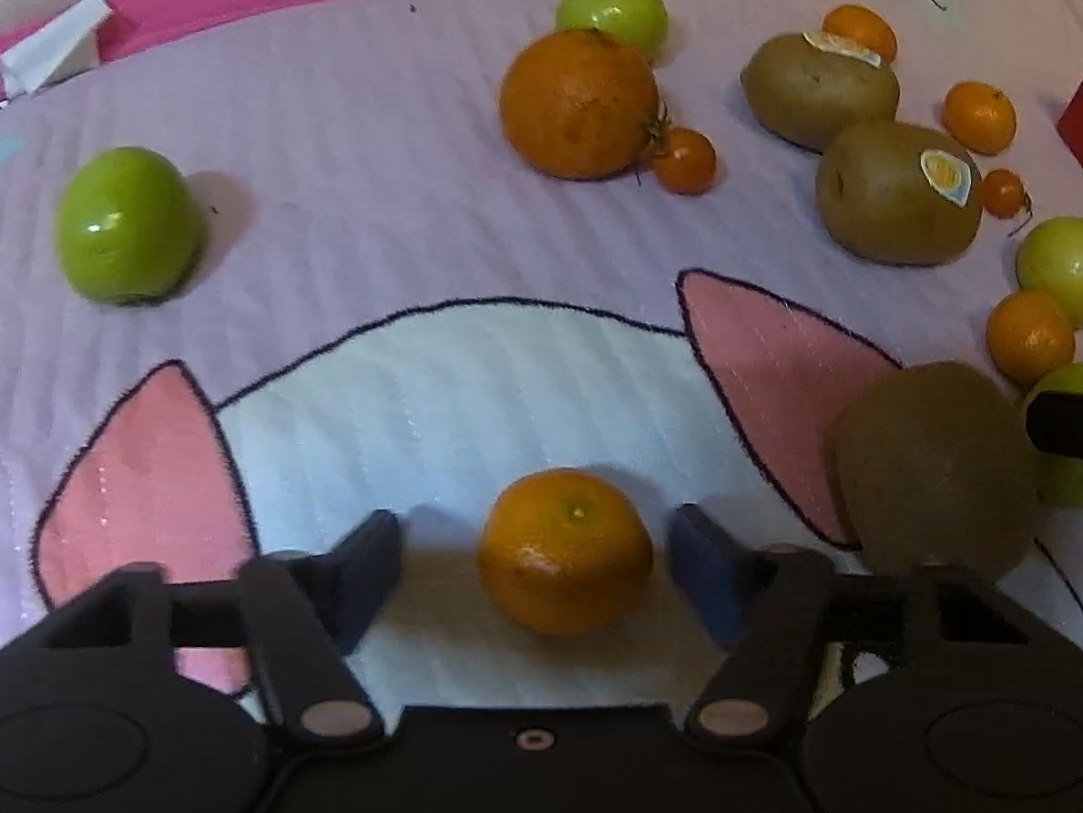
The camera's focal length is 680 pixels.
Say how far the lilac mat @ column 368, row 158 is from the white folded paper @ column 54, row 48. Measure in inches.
7.3in
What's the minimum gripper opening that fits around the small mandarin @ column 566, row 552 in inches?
1.5in
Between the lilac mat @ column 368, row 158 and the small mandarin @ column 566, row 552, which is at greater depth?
the lilac mat
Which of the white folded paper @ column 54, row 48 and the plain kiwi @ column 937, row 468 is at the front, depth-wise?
the plain kiwi
